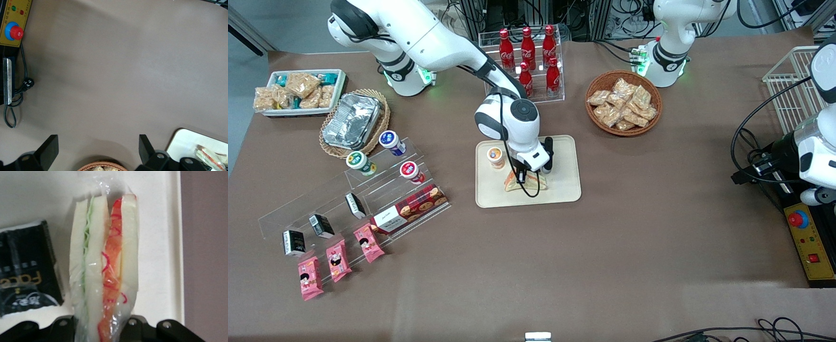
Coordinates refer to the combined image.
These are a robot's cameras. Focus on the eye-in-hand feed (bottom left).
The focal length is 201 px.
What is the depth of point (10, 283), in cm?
15.9
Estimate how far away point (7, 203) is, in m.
0.174
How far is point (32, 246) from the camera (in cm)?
16.0
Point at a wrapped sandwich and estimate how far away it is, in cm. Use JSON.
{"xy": [104, 257], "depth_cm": 14.4}
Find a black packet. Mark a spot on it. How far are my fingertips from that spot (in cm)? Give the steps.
Where the fingertips would meet: at (104, 305), depth ≈ 15.5 cm
Black packet: at (19, 275), depth ≈ 16.0 cm
Ahead = object depth - fingertip depth = 16.0 - 15.5 = 0.5 cm
Right of the fingertips ≈ -6.8 cm
Down from the fingertips ≈ -2.2 cm
Total distance = √(ahead² + right² + down²) = √(0.5² + (-6.8)² + (-2.2)²) = 7.2 cm
